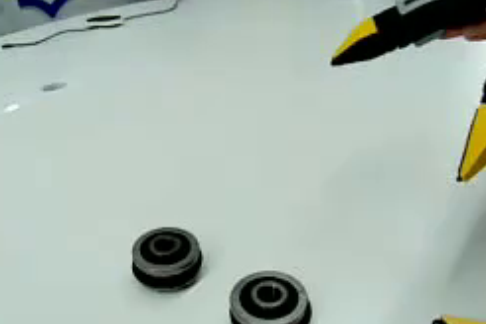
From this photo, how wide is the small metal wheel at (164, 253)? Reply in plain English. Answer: My estimate is 40mm.
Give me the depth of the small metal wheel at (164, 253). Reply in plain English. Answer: I'd say 243mm.
